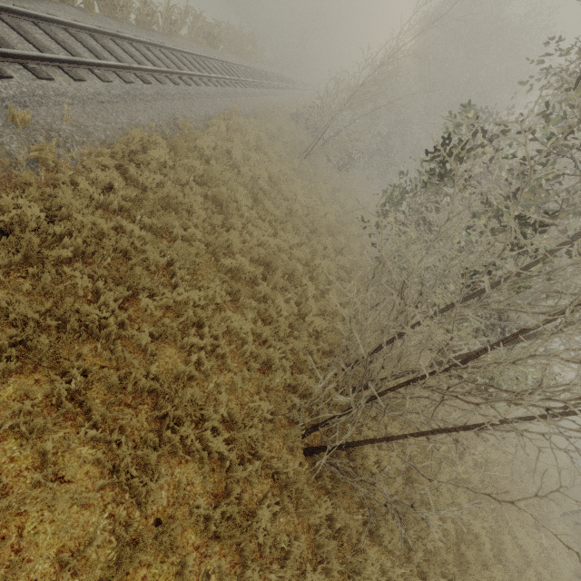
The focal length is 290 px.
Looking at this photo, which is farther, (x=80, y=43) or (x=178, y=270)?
(x=80, y=43)

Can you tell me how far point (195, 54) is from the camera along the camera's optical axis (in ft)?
49.1

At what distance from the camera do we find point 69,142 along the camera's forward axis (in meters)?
6.18

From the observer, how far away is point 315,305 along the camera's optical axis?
8844mm

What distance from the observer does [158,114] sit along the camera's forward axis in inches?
368

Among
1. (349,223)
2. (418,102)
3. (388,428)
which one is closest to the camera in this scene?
(388,428)

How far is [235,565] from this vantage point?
4094 mm

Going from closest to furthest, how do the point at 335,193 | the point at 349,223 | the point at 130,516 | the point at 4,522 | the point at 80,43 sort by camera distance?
the point at 4,522 → the point at 130,516 → the point at 80,43 → the point at 349,223 → the point at 335,193

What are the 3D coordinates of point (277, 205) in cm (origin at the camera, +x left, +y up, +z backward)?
(53, 340, -1164)

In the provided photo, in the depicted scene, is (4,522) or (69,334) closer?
(4,522)

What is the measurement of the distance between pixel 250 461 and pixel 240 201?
303 inches

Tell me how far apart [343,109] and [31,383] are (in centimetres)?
1816

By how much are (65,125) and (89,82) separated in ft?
7.57

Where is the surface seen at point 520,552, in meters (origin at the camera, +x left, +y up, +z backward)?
(-6.76, -7.70, -8.54)

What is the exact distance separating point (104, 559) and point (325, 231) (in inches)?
465

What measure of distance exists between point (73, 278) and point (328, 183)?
688 inches

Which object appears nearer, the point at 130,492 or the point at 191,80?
the point at 130,492

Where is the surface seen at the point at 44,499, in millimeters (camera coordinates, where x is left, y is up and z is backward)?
(2693, -2286, -3174)

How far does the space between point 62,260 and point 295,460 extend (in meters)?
5.59

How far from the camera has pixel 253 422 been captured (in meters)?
5.05

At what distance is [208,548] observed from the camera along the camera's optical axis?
12.9 feet

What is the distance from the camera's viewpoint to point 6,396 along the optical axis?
3.62m

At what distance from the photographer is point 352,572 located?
5113 millimetres
